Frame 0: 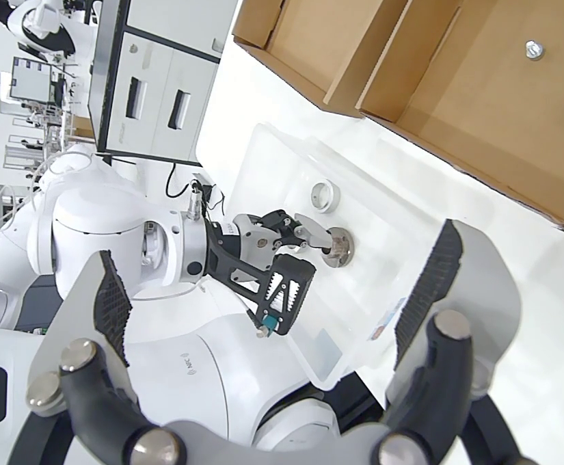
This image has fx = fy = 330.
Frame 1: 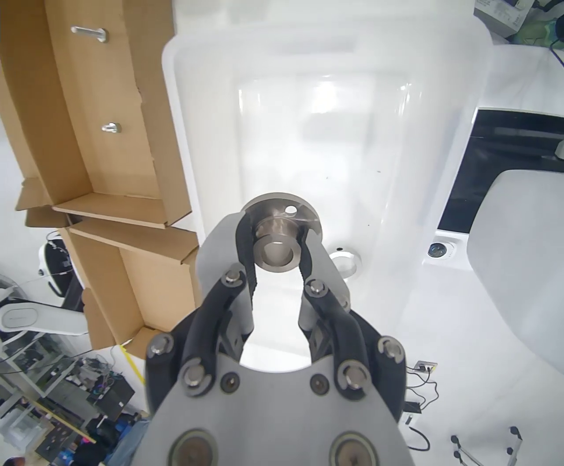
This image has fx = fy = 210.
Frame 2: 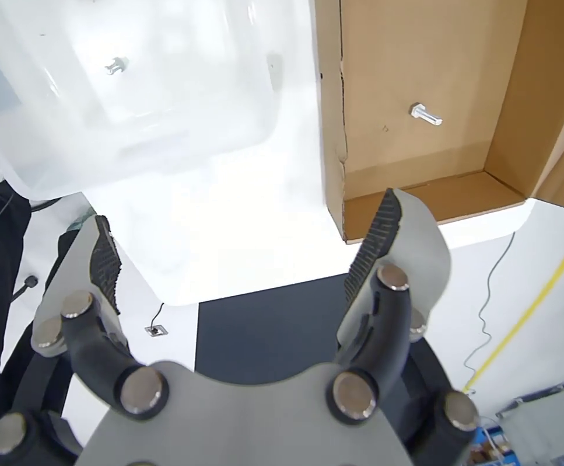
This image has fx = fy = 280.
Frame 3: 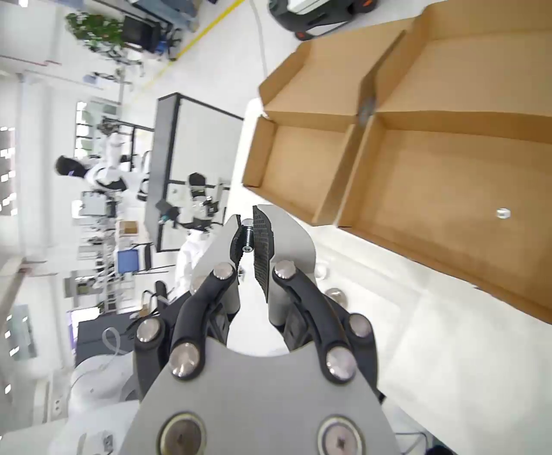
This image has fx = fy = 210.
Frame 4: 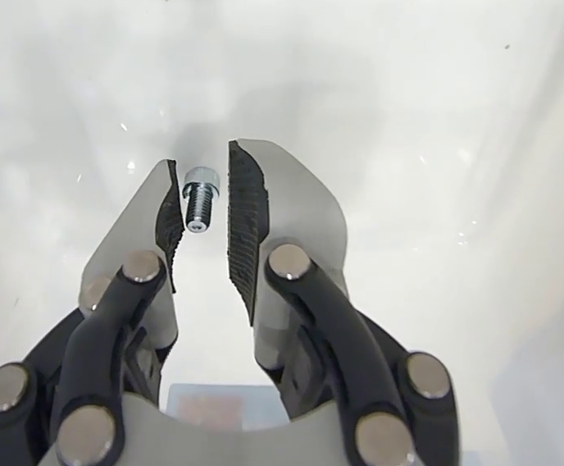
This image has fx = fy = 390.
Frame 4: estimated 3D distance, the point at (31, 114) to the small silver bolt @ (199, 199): 58 mm.
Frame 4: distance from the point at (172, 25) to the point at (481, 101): 92 mm.
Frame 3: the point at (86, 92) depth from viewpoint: 4355 mm.
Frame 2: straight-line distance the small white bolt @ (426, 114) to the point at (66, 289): 325 mm.
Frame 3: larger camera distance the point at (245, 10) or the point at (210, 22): The point at (210, 22).
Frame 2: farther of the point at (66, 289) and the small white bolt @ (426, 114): The small white bolt @ (426, 114).
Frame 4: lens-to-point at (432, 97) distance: 114 mm.
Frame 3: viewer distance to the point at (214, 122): 948 mm.
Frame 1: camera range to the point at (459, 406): 1418 mm.
